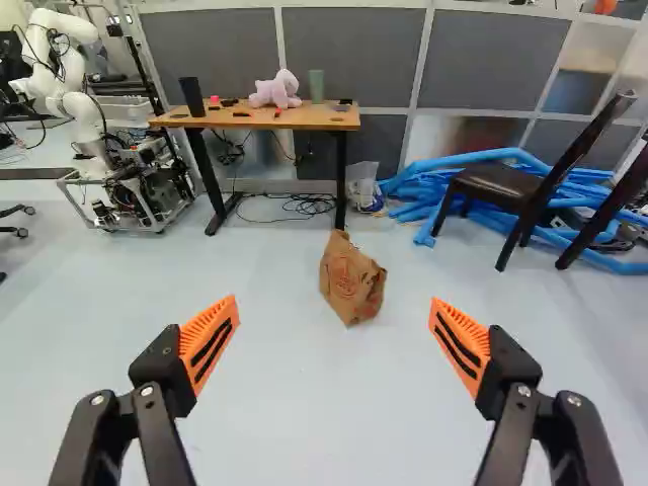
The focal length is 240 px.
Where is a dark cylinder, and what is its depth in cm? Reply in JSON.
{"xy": [190, 96], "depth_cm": 118.8}
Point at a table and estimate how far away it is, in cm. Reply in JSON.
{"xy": [253, 119], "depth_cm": 119.7}
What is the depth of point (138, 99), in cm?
146.9
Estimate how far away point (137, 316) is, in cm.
116.6
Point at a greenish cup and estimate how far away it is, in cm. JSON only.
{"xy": [318, 86], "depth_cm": 141.0}
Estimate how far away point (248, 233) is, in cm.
166.9
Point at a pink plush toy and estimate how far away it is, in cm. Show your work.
Pixel: (276, 88)
Edge pixels: (255, 88), (298, 88)
Size in pixels = 298 - 255 = 43 px
Physical size ≈ 23.9 cm
Depth = focal length * physical size / size in pixels = 240 * 23.9 / 43 = 133.4 cm
